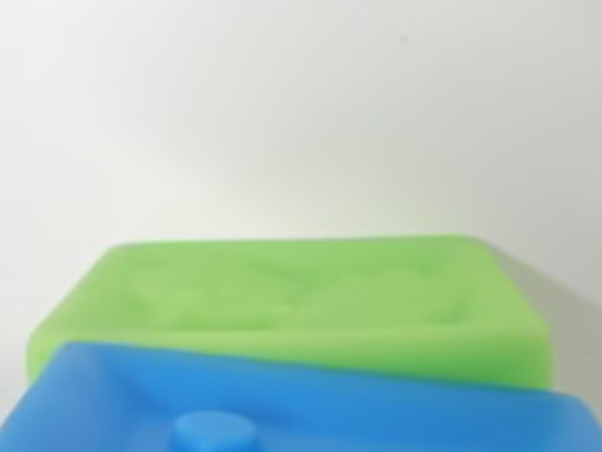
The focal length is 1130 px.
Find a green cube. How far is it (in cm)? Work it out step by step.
Position in the image: (398, 306)
Opposite edges: (60, 302), (536, 313)
Apparent span = √((536 - 60)² + (313 - 302)²) = 476 px
Real span ≈ 5.3 cm
Distance from the camera = focal length × real span / apparent span = 1130 × 5.3 / 476 = 12.6 cm
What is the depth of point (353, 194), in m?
0.16
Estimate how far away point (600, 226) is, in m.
0.16
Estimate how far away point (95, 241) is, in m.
0.16
